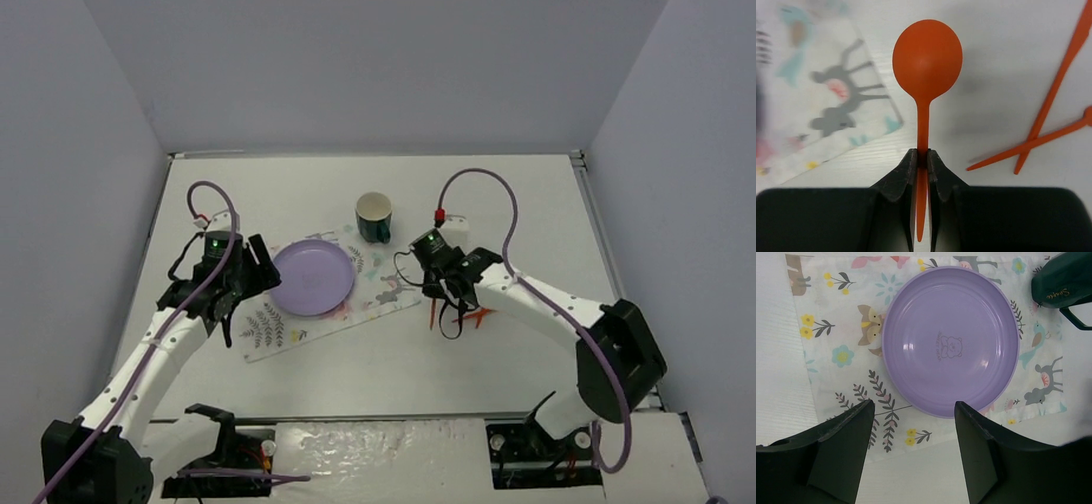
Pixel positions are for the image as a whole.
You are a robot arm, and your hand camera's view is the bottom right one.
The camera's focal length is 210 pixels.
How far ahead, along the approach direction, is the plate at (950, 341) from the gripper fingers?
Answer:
0.145 m ahead.
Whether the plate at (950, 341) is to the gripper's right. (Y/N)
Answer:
Y
